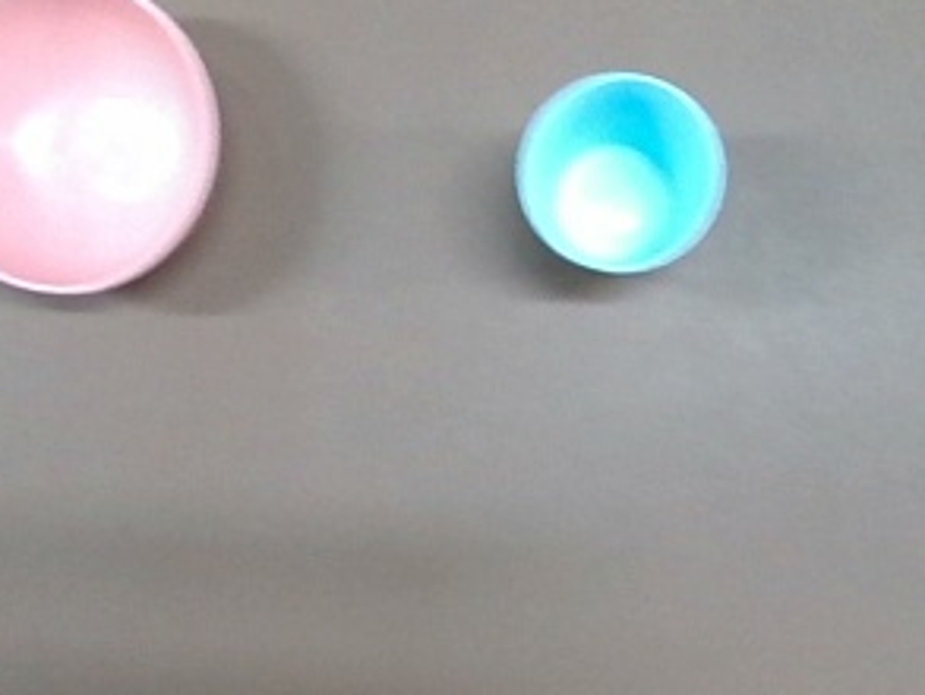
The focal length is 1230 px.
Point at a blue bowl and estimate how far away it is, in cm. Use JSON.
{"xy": [623, 153], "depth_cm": 54.3}
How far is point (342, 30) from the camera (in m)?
0.555
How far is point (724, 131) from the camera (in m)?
0.545
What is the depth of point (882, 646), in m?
0.560
